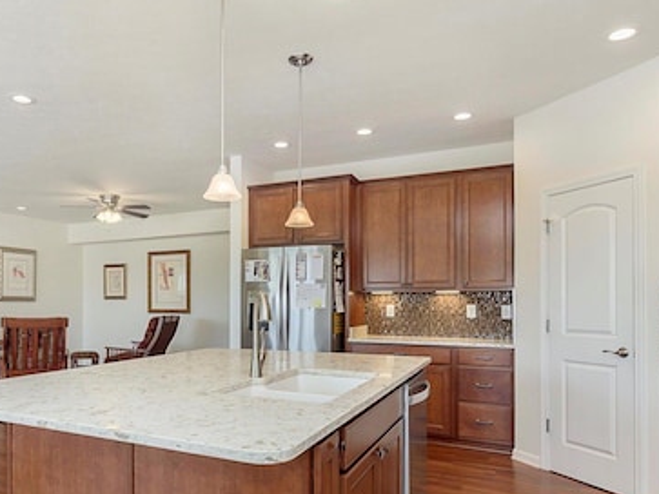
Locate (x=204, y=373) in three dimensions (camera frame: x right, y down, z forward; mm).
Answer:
(-581, 582, 2289)

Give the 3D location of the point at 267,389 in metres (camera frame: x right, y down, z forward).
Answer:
(-0.27, 0.61, 2.16)

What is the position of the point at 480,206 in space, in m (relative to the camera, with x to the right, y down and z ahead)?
(1.18, -0.31, 4.60)

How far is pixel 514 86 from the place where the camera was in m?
3.62

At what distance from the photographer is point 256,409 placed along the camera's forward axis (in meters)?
1.55

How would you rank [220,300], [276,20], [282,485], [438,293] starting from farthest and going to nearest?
[220,300]
[438,293]
[276,20]
[282,485]

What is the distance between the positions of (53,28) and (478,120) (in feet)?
9.88

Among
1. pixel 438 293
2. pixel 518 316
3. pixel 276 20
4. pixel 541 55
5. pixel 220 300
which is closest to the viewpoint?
pixel 276 20

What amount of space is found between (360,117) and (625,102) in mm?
1579

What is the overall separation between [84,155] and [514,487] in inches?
169

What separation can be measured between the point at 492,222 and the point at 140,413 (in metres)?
3.68

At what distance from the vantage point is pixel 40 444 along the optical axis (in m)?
1.53

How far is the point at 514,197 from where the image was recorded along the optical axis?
425 cm

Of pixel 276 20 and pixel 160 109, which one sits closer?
pixel 276 20

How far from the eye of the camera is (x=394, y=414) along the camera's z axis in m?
2.28

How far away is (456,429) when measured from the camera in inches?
170

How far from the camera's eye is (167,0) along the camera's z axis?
2.32 meters

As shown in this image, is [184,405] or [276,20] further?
[276,20]

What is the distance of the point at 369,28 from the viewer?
2.73m

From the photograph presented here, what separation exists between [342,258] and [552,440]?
2008mm

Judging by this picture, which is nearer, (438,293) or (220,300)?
(438,293)

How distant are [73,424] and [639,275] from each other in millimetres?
3251

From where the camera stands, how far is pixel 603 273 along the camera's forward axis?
3.58 metres
